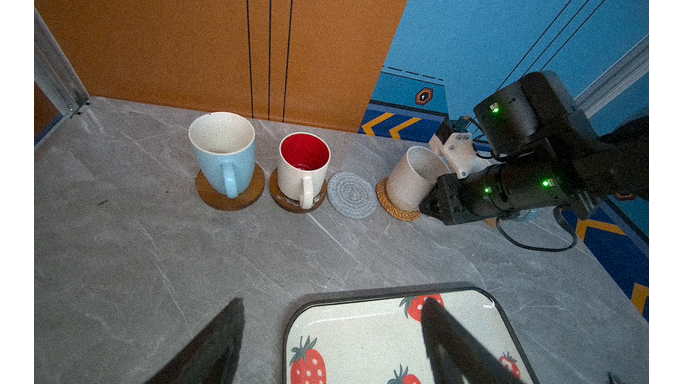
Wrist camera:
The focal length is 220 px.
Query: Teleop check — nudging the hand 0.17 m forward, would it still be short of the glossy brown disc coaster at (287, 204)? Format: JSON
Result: {"answer": true}
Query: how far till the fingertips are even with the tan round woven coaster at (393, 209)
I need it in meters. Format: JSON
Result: {"answer_m": 0.311}
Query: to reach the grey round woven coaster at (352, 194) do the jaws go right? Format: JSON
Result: {"answer": true}
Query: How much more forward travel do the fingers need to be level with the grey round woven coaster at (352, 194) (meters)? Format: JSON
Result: {"answer_m": 0.320}
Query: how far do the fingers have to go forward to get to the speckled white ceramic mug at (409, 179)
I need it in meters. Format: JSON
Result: {"answer_m": 0.281}
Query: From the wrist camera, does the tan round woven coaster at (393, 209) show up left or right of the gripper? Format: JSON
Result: {"answer": "right"}
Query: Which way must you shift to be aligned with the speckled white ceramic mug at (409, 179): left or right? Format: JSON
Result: {"answer": "right"}
